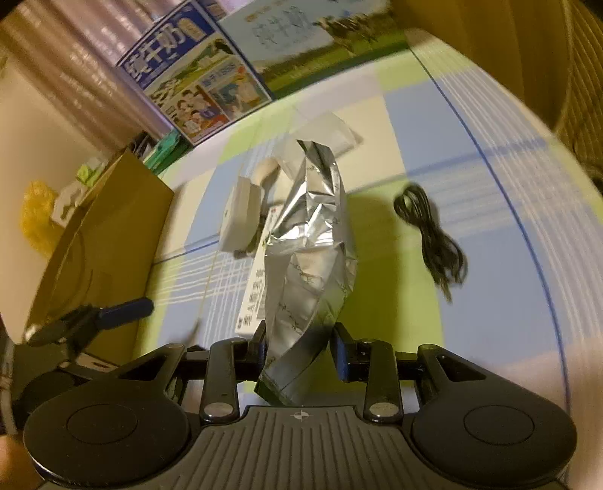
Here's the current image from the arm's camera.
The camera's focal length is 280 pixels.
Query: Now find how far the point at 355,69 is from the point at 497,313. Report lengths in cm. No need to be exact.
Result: 44 cm
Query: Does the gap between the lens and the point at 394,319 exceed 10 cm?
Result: Yes
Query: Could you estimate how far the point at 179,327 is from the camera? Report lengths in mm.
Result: 286 mm
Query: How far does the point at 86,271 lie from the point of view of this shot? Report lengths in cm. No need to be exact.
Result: 28 cm
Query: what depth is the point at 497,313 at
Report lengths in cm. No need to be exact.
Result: 14 cm
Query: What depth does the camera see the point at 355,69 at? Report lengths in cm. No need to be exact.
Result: 40 cm
